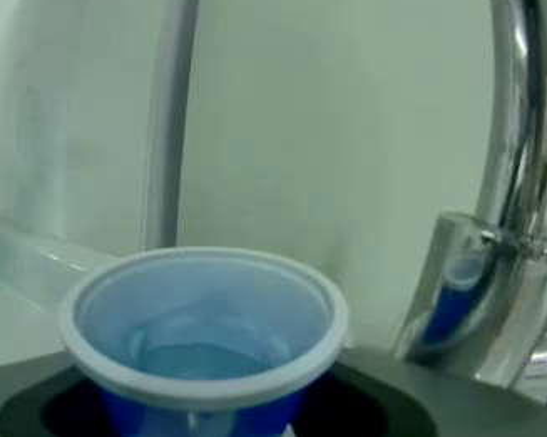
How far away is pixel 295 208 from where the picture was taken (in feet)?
0.897

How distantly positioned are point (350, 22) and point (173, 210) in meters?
0.300

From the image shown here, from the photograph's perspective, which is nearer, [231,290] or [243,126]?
[231,290]

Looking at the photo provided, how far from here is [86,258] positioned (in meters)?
0.155

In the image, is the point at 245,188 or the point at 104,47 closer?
the point at 104,47

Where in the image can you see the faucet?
(527, 111)

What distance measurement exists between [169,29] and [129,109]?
12.2 centimetres

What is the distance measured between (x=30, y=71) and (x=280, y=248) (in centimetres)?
33.8

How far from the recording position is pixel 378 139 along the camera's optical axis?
9.87 inches

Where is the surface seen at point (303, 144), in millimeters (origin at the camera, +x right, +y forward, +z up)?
(33, 264, 76)

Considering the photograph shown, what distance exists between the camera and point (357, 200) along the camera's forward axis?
0.857ft

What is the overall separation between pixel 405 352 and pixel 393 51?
0.914ft

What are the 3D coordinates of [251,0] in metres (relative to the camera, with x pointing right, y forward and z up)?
(-0.011, 0.250, 0.262)

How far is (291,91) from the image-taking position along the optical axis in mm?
259

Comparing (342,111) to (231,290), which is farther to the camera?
(342,111)

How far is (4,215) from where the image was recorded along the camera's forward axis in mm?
192

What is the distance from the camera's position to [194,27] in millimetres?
267

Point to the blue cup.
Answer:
[204, 352]

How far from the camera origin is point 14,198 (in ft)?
0.601
